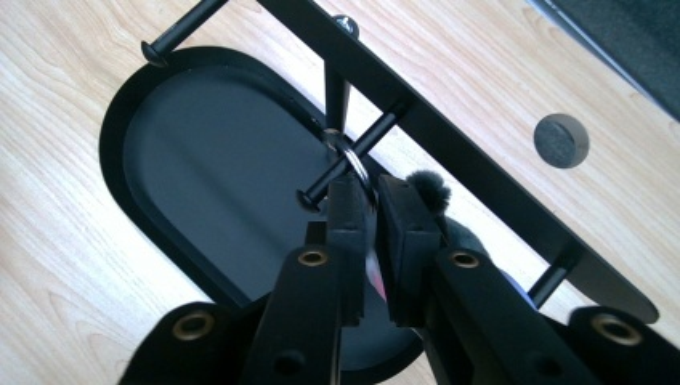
How far away from the viewer does point column 361, row 31 sit? In inches, please. Number only.
Answer: 12
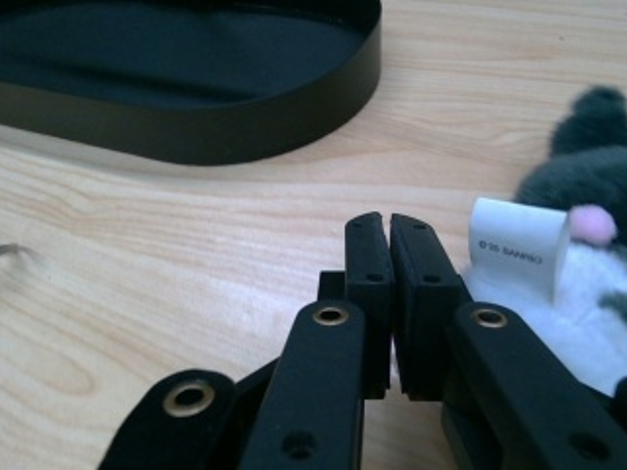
How far away from the viewer does point column 112, row 169 sit? In inches, please. Number only.
Answer: 8
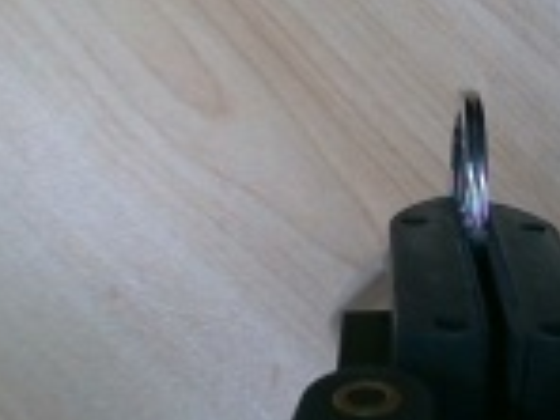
How far away from the viewer does point column 236, row 262 sit? In inches, please. Number only.
Answer: 6
